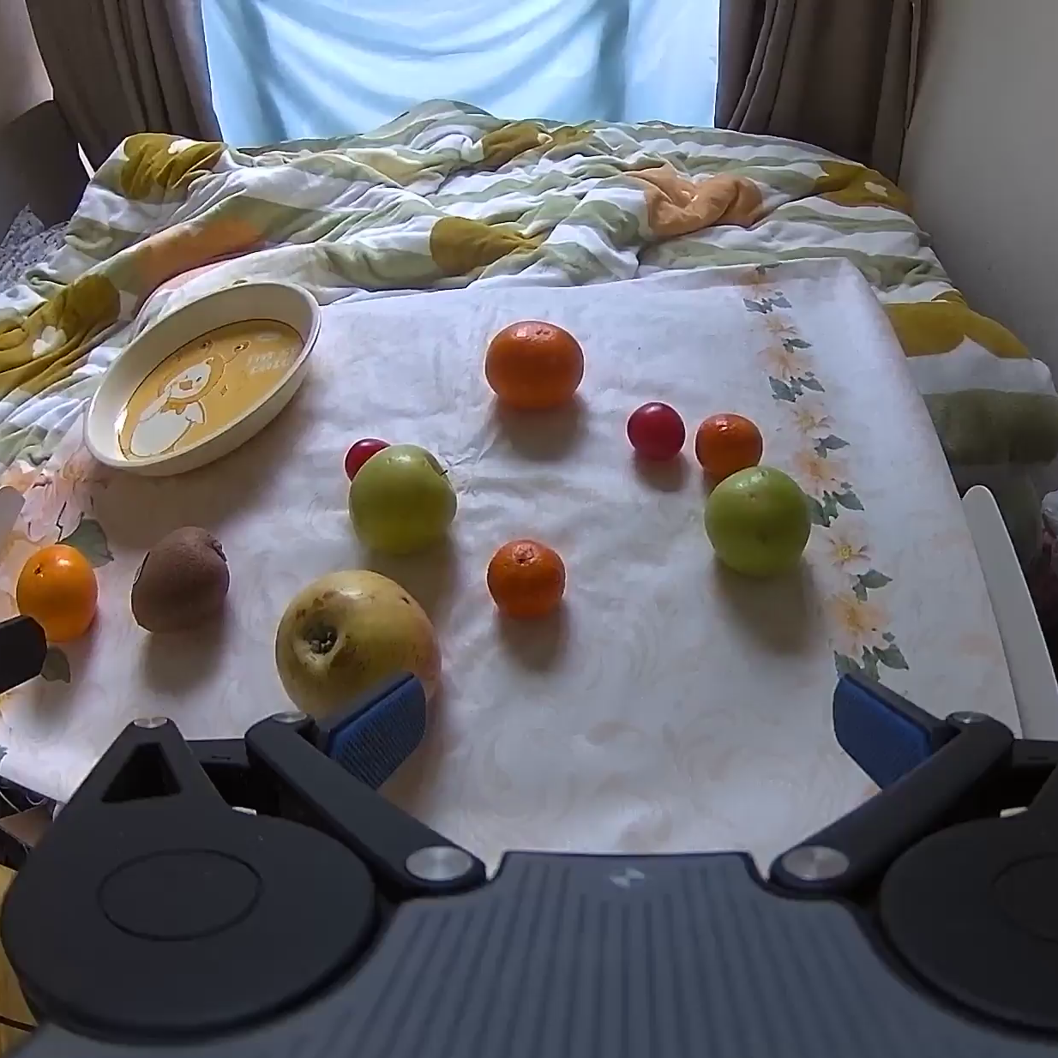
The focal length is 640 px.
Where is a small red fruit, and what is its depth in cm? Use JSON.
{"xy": [657, 431], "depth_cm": 34.1}
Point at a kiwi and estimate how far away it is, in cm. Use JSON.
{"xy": [180, 586], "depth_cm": 25.6}
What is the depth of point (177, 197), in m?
0.818
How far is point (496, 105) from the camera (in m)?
1.300
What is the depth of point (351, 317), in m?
0.435
